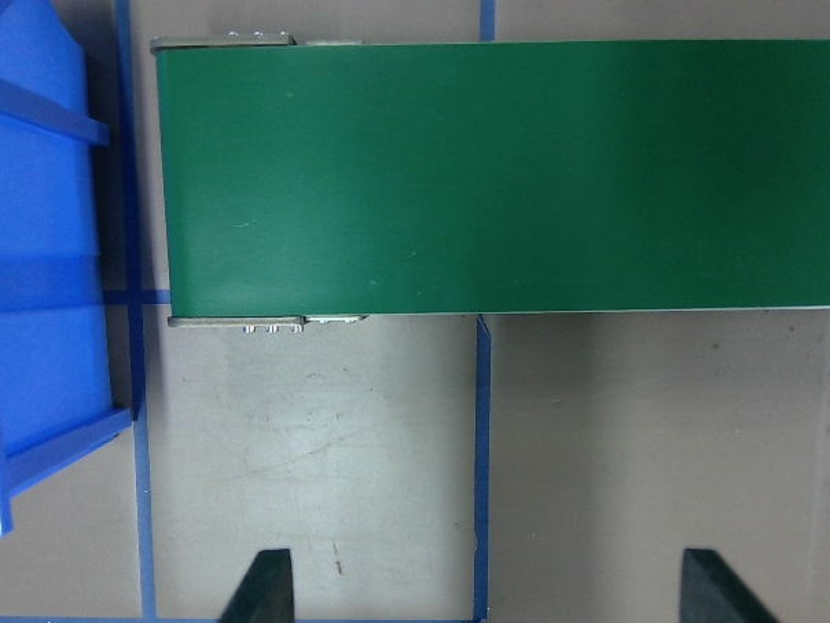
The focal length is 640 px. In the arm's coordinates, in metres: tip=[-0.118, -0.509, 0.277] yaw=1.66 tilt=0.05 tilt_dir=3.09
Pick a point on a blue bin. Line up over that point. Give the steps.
Blue bin: pixel (59, 416)
Where the gripper would land: (461, 390)
Offset right in the picture ≈ -0.241 m
Offset up in the picture ≈ 0.000 m
Picture right, in the arm's axes = (cos(yaw), sin(yaw)) = (cos(1.66), sin(1.66)) = (-0.089, 0.996)
Picture up, in the arm's axes = (-sin(yaw), cos(yaw)) = (-0.996, -0.089)
Move = offset right * picture right + offset up * picture up = -0.241 * (-0.089, 0.996) + 0.000 * (-0.996, -0.089) = (0.021, -0.240) m
New position = tip + move = (-0.118, -0.509) + (0.021, -0.240) = (-0.097, -0.749) m
Distance to move = sqrt(0.021^2 + (-0.240)^2) = 0.241 m
Lined up already (within 0.02 m)? 0.241 >= 0.02, so no
